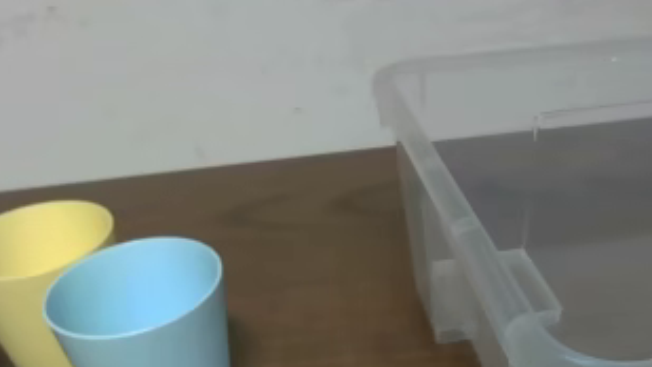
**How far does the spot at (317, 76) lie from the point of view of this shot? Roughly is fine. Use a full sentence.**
From the viewpoint of this photo, the spot at (317, 76) is 23 inches away.

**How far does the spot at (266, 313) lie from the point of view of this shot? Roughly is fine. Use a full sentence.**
From the viewpoint of this photo, the spot at (266, 313) is 16 inches away.

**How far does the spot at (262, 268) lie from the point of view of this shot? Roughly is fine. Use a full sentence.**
From the viewpoint of this photo, the spot at (262, 268) is 18 inches away.

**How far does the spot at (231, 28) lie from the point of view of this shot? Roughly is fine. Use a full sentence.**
From the viewpoint of this photo, the spot at (231, 28) is 23 inches away.

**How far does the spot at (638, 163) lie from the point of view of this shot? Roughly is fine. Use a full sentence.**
From the viewpoint of this photo, the spot at (638, 163) is 17 inches away.

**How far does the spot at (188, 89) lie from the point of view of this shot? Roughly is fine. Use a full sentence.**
From the viewpoint of this photo, the spot at (188, 89) is 23 inches away.

